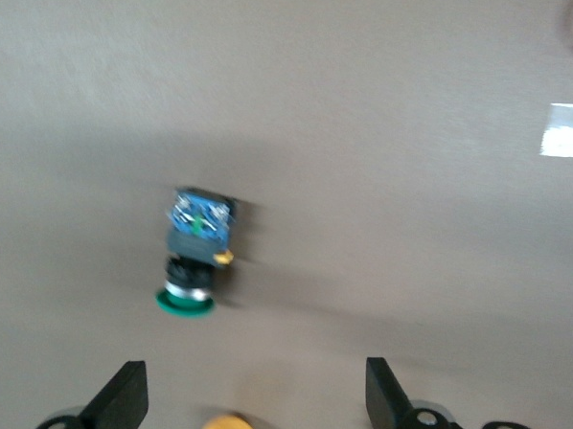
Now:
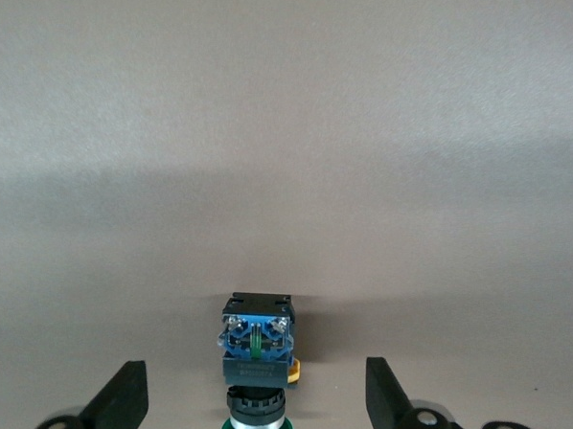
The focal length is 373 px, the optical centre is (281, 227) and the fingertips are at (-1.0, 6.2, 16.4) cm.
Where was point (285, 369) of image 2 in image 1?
[217, 250]
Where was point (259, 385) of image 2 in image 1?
[194, 258]
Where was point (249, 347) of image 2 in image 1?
[192, 225]
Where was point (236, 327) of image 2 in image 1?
[184, 205]
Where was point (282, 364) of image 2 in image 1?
[216, 245]
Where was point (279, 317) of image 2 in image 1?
[219, 204]
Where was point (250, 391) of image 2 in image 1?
[185, 261]
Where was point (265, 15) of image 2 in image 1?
out of view
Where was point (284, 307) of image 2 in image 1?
[227, 202]
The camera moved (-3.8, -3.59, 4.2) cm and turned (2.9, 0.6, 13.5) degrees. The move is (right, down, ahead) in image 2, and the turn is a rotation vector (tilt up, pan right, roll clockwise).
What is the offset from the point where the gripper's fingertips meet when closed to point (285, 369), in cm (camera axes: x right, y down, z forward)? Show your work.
In image 1: (217, 250)
Lens distortion: small
Corrected for the turn = (217, 250) rotated by (-2.9, -0.6, -13.5) degrees = (222, 284)
Shift in y = 284 − 369 = -85 px
Pixels from centre = 284 − 227 = 57 px
Depth = (focal length × move down − pixels from centre × move ahead) / shift = (373 × (-3.59) − 57 × 4.2) / (-85) = (-1339.07 − 239.4) / (-85) = -1578.47 / (-85) = 18.6 cm
Right of the camera = (x − centre x) × depth / focal length = (285 − 281) × 18.6 / 373 = 0.2 cm
Down from the camera = (y − centre y) × depth / focal length = (369 − 227) × 18.6 / 373 = 7.1 cm
From the fingertips = (right, down, depth) − fingertips = (0.2, 7.1, 18.6) − (-1.0, 6.2, 16.4) = (1.2, 0.9, 2.2) cm
Between the fingers? no
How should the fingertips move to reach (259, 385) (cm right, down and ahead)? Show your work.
In image 1: (194, 258)
Lens distortion: small
Corrected for the turn = (194, 258) rotated by (-2.9, -0.6, -13.5) degrees = (201, 297)
Shift in y = 297 − 385 = -88 px
Pixels from centre = 297 − 227 = 70 px
Depth = (focal length × move down − pixels from centre × move ahead) / shift = (373 × (-3.59) − 70 × 4.2) / (-88) = (-1339.07 − 294) / (-88) = -1633.07 / (-88) = 18.6 cm
Right of the camera = (x − centre x) × depth / focal length = (259 − 281) × 18.6 / 373 = -1.1 cm
Down from the camera = (y − centre y) × depth / focal length = (385 − 227) × 18.6 / 373 = 7.9 cm
From the fingertips = (right, down, depth) − fingertips = (-1.1, 7.9, 18.6) − (-1.0, 6.2, 16.4) = (-0.1, 1.7, 2.2) cm
Between the fingers? no
